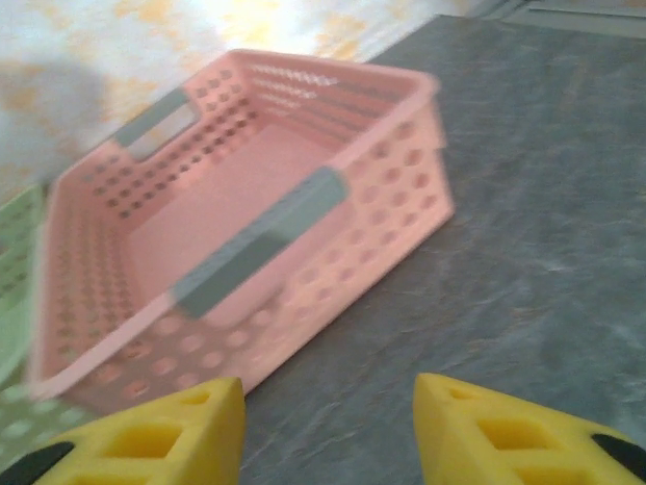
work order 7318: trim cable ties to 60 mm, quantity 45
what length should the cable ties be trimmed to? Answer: 60 mm
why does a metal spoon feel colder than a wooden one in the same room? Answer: metal conducts heat away from your hand faster than wood does, so it feels colder even at the same temperature.
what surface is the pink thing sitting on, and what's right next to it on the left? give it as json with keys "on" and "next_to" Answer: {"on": "dark grey surface", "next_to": "green perforated basket"}
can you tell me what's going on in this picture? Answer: an empty pink plastic basket with grey handles sits on a dark grey surface beside a green one, with two yellow gripper fingers in the foreground.
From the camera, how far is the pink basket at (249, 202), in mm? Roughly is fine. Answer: 340 mm
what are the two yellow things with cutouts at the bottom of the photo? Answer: they look like the fingers of a gripper.
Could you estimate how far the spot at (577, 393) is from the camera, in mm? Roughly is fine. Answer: 145 mm
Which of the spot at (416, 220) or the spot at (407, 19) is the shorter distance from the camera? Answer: The spot at (416, 220)
